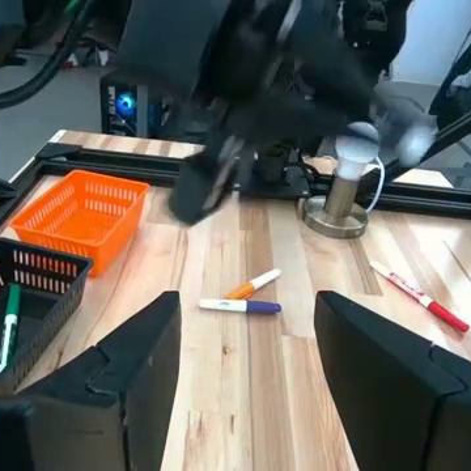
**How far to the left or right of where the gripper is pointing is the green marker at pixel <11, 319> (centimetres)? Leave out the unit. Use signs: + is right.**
-20.9

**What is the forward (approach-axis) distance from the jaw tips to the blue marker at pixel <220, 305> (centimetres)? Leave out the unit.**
31.3

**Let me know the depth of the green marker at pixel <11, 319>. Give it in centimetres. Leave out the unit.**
41.2

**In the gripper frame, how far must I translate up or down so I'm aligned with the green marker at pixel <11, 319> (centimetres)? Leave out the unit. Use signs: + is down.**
15.9

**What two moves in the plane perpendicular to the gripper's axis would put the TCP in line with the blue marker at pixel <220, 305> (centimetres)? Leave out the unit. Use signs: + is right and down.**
-0.4, 16.9

